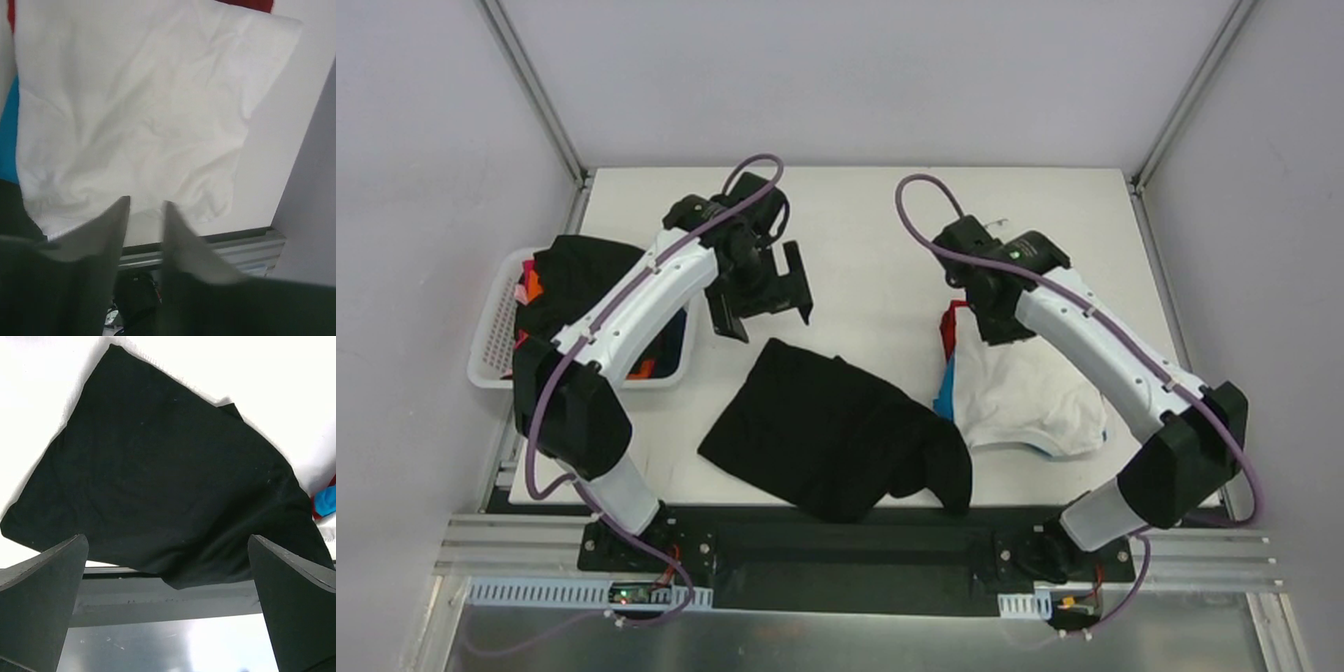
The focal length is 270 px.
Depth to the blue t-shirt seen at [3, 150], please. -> About 230 millimetres.
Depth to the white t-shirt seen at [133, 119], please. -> About 221 millimetres.
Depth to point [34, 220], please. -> About 268 millimetres.
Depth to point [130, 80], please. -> About 203 millimetres.
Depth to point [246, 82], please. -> About 240 millimetres.
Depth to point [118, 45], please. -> About 189 millimetres.
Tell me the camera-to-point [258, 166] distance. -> About 431 millimetres.
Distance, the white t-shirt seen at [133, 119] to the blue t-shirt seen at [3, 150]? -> About 120 millimetres.
